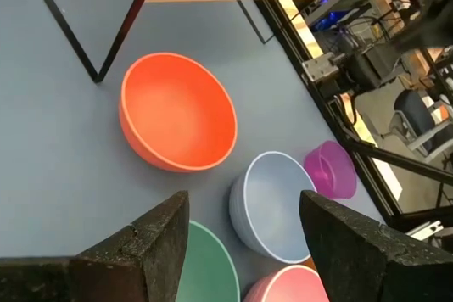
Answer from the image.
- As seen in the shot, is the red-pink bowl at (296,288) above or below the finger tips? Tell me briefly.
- In the shot, the red-pink bowl at (296,288) is below the finger tips.
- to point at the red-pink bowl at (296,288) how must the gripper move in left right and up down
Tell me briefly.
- Just 92 mm right and 241 mm down.
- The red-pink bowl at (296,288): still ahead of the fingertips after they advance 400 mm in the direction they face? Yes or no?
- no
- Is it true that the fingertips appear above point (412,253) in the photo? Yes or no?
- Yes.
